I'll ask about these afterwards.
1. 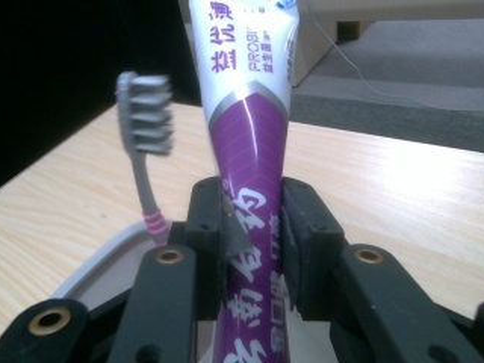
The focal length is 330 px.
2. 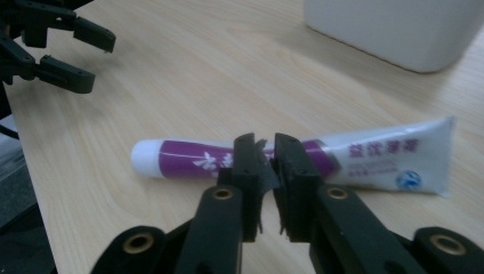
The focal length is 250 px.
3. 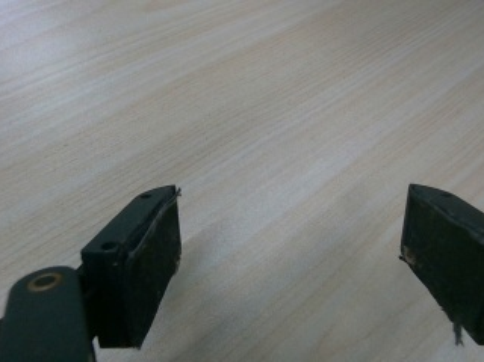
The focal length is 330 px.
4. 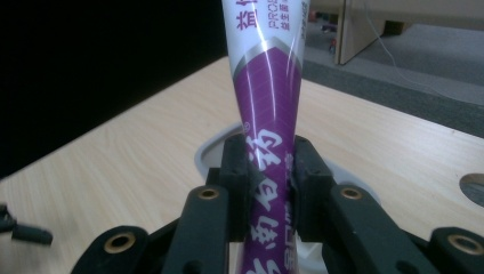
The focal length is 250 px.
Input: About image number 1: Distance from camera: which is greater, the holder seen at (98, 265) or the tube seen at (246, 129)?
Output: The holder.
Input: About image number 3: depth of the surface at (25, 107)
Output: 14.5 cm.
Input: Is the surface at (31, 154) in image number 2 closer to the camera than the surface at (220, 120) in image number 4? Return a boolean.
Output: True
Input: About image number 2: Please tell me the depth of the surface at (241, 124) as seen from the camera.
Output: 20.6 cm.
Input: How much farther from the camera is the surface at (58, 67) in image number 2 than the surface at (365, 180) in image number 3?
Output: 7.8 cm.
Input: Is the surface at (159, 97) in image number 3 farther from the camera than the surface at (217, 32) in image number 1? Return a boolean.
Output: True
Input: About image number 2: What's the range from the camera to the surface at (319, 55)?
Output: 23.8 cm.
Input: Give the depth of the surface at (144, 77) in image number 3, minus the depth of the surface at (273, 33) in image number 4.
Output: 6.9 cm.
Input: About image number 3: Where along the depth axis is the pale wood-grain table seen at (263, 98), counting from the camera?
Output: 15.2 cm.
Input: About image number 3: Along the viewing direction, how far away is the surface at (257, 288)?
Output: 11.3 cm.
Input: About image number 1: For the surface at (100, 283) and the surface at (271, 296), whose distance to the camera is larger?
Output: The surface at (100, 283).
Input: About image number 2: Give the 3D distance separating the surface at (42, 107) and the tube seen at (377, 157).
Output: 32.7 cm.
